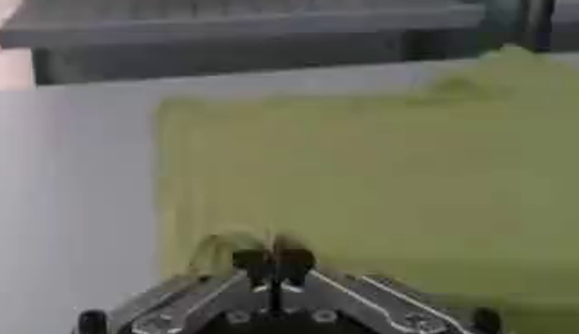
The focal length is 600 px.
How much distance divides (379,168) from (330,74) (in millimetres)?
201

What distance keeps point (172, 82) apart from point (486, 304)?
0.38 metres

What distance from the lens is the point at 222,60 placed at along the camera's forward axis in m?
1.43

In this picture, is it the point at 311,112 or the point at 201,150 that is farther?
the point at 311,112

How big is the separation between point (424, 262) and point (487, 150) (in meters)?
0.16

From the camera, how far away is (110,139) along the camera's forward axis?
476 mm

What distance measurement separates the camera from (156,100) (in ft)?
1.80

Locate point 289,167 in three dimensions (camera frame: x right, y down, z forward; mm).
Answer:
(-1, -1, 442)

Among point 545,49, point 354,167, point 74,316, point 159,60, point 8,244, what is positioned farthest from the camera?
point 159,60

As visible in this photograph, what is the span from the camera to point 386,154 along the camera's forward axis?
463 mm

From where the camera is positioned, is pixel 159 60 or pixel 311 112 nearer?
pixel 311 112

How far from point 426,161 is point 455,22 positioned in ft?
2.47

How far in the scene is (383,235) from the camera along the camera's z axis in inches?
14.61

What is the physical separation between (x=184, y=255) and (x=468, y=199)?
191 millimetres

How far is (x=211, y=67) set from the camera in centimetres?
143.7

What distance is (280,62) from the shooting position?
1.46 metres

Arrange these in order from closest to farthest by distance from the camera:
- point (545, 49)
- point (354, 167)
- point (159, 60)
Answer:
point (354, 167)
point (545, 49)
point (159, 60)

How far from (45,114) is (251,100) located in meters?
0.19

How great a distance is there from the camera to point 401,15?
1.11 meters

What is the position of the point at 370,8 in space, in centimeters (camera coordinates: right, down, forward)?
(15.3, -30.3, 112.9)

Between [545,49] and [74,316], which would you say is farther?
[545,49]

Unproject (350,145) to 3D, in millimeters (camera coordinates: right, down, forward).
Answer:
(47, -18, 477)

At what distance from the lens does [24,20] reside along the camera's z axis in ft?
3.40
